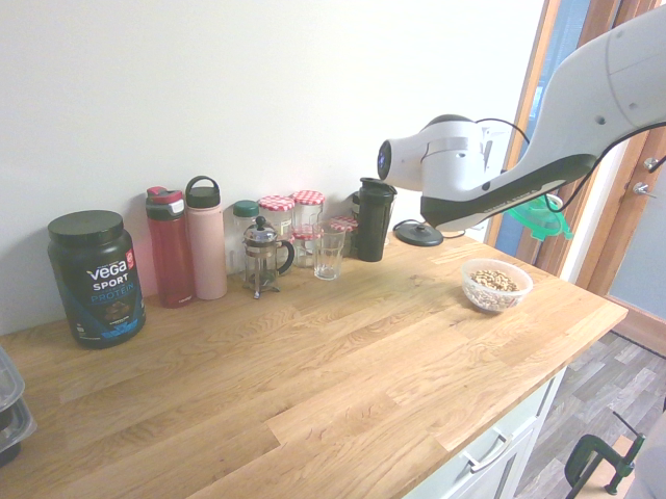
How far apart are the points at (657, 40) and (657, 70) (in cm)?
2.6
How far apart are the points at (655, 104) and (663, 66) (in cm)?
3.6
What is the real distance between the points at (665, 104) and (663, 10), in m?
0.08
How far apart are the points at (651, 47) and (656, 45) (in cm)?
0.3
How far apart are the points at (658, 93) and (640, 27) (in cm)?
6.4
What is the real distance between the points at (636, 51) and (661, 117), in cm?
7.2
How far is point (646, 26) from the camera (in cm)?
37.7
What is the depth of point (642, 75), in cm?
38.0
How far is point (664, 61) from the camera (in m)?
0.36
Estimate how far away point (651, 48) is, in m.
0.37
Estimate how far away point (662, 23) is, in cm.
36.6
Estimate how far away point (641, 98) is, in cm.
39.0
